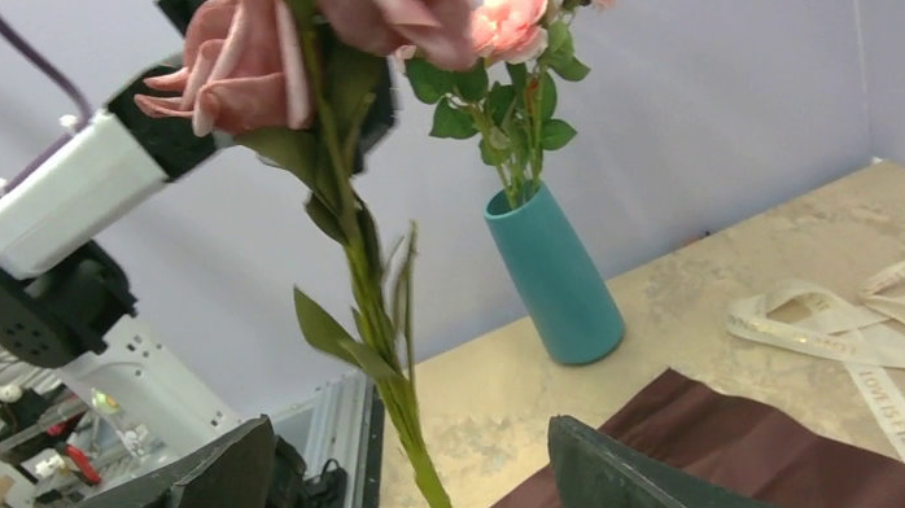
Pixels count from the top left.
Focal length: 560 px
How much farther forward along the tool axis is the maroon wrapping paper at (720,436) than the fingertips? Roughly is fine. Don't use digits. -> Nineteen centimetres
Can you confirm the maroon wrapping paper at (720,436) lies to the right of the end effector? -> Yep
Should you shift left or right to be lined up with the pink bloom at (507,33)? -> Right
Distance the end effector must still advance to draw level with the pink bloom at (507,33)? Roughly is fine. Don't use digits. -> Thirty-nine centimetres
